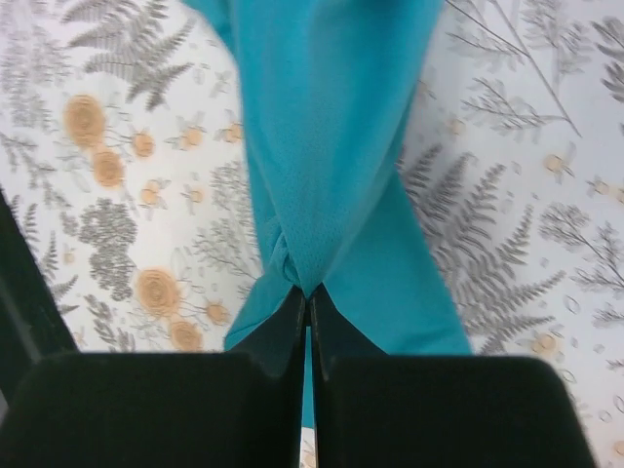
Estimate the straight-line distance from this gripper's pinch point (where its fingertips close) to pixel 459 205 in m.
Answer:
0.128

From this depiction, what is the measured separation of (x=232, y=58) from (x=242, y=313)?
0.178m

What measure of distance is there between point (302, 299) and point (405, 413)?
3.51 inches

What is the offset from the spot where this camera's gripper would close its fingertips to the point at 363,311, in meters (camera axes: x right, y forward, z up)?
(0.035, 0.105, -0.029)

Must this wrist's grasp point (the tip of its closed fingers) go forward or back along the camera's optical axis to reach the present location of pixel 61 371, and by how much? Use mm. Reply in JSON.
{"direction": "back", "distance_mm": 116}

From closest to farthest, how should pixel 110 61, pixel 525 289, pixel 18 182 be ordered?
pixel 525 289 < pixel 110 61 < pixel 18 182

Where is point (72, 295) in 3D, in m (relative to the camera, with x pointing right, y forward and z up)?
(-0.211, 0.334, -0.051)

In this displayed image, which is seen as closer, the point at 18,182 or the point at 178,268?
the point at 178,268

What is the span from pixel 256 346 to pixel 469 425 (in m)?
0.058

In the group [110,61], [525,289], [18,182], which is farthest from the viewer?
[18,182]

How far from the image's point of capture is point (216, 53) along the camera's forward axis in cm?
25.8

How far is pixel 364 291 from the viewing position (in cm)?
25.2

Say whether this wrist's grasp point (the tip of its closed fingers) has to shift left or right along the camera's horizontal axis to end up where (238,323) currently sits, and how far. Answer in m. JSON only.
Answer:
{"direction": "left", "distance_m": 0.054}

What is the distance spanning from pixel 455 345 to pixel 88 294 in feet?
0.981

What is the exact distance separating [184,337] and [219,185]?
0.127 metres

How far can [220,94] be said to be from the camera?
0.861 feet

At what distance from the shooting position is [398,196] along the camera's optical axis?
0.785ft

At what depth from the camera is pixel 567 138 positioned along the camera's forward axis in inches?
8.22

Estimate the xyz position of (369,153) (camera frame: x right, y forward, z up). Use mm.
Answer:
(22, 151, 33)

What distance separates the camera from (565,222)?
0.216 m

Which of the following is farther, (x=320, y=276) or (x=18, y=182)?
(x=18, y=182)

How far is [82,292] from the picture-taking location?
13.01 inches

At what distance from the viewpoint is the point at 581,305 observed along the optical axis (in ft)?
0.726

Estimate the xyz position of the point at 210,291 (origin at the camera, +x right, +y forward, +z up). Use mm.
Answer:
(-78, 293, -40)

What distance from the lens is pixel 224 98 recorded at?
262 mm

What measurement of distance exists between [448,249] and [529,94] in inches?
3.84

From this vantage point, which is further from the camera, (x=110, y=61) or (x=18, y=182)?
(x=18, y=182)
